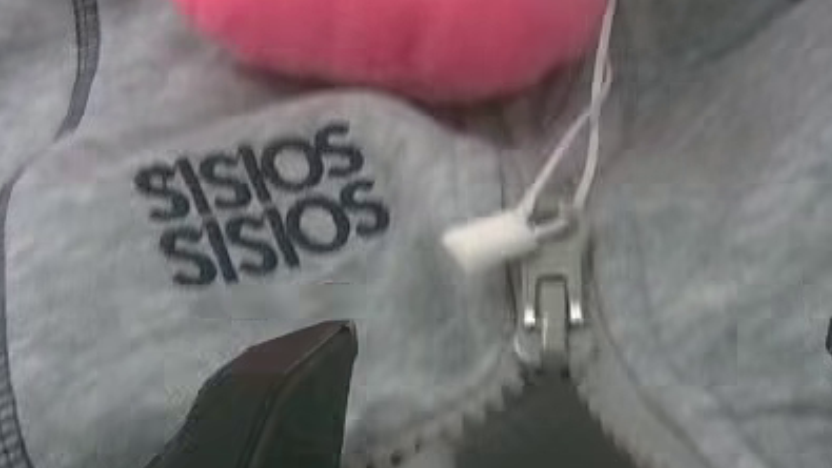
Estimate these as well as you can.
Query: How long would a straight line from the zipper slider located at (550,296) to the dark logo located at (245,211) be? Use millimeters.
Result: 44mm
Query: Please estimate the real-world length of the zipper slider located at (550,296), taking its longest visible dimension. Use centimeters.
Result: 1.8cm
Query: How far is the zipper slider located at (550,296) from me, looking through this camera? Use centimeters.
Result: 10.7cm
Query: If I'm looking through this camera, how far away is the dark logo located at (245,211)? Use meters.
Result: 0.116m
